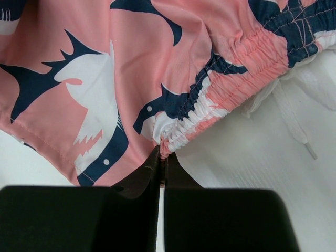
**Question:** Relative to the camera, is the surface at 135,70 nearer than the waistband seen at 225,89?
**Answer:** No

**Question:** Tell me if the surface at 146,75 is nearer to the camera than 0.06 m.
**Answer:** No

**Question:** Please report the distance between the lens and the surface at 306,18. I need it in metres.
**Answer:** About 0.103 m

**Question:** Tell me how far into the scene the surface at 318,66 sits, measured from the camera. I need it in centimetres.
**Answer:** About 12.6 cm

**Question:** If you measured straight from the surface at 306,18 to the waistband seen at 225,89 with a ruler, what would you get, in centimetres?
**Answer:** About 5.3 cm

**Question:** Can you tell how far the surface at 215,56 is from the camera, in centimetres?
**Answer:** About 11.3 cm

